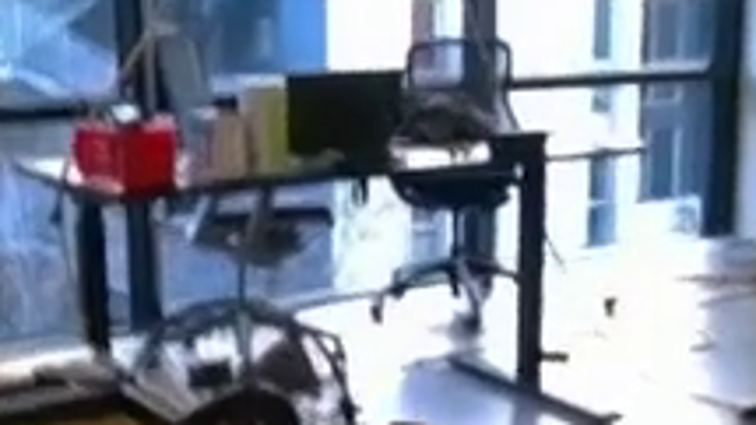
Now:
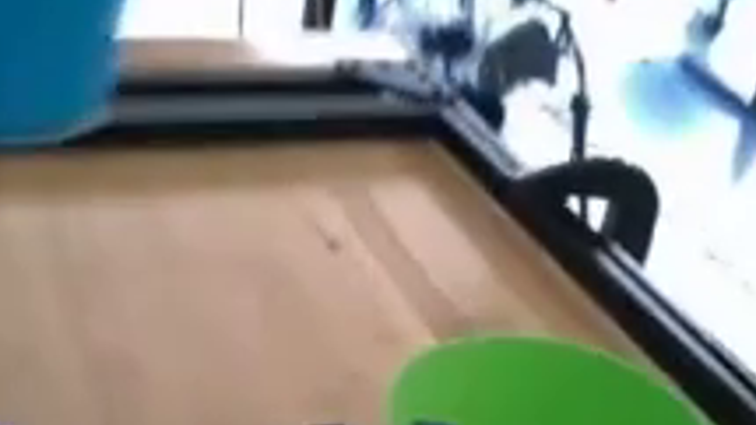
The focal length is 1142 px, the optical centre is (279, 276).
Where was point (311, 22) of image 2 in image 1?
hidden
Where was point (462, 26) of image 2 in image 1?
[226, 359]
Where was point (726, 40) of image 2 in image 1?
[489, 335]
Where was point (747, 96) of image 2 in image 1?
[511, 376]
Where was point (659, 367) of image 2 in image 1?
out of view
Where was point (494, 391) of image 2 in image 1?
out of view
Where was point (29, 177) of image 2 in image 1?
out of view
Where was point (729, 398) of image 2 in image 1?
out of view
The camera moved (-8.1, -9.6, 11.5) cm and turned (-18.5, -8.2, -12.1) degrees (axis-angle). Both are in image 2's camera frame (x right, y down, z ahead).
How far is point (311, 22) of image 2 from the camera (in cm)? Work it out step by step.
Same point in image 1: hidden, so can't triangulate
Depth by eye: about 279.2 cm
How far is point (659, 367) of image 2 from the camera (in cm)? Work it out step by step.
Same point in image 1: out of view, so can't triangulate
Depth by eye: about 52.1 cm
